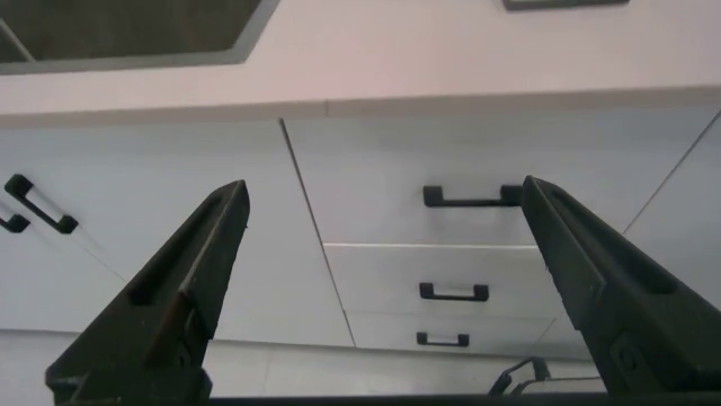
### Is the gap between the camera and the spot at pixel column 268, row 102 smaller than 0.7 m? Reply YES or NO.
YES.

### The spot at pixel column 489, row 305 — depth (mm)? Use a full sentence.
The distance between the lens and the spot at pixel column 489, row 305 is 586 mm.

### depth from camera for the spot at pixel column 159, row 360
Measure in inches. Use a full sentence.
From where the picture was taken, the spot at pixel column 159, row 360 is about 2.7 in away.

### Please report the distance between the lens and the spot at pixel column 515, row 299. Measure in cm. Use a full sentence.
From the lens, the spot at pixel column 515, row 299 is about 56.3 cm away.

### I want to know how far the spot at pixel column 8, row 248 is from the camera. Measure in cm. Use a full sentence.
From the viewpoint of this photo, the spot at pixel column 8, row 248 is 51.3 cm away.

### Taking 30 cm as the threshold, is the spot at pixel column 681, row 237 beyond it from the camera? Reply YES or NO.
YES.

